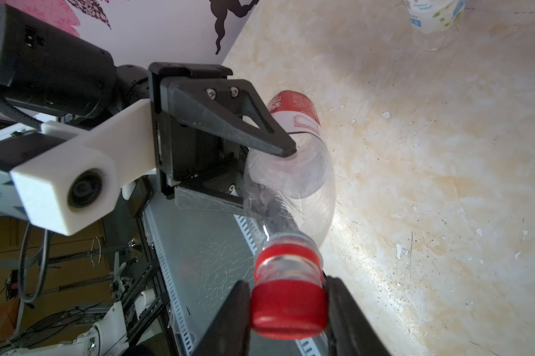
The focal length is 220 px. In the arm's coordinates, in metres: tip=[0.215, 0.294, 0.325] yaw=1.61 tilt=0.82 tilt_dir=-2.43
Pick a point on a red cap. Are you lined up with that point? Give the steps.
Red cap: pixel (289, 313)
Where the gripper would land if lowered straight down: (288, 291)
Offset right in the picture: about 0.010 m
Offset up in the picture: about 0.000 m
Picture right, in the arm's axes = (cos(yaw), sin(yaw)) = (cos(1.61), sin(1.61)) = (-0.039, 0.999)
Picture up, in the arm's axes = (-sin(yaw), cos(yaw)) = (-0.999, -0.039)
Move = offset right * picture right + offset up * picture up = 0.010 * (-0.039, 0.999) + 0.000 * (-0.999, -0.039) = (0.000, 0.010) m
New position = tip + move = (0.215, 0.294) + (0.000, 0.010) = (0.215, 0.304) m
Length of the move = sqrt(0.000^2 + 0.010^2) = 0.010 m
Lined up (within 0.02 m)? 0.010 < 0.02, so yes
